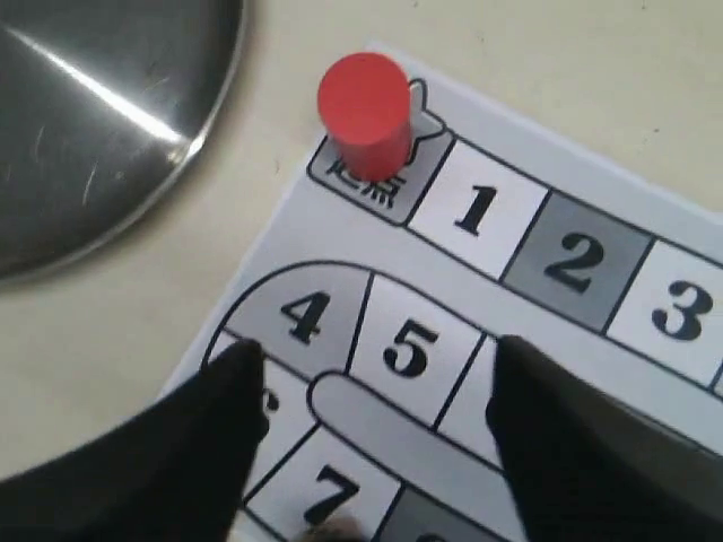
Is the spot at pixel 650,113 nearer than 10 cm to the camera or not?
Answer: No
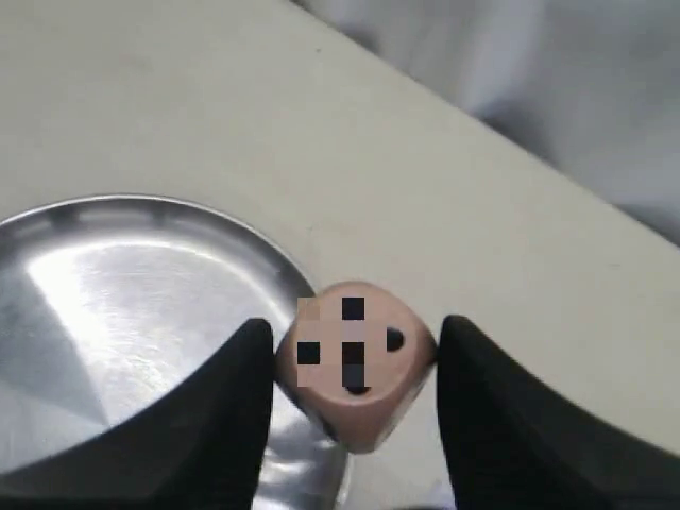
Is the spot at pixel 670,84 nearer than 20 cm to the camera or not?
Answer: No
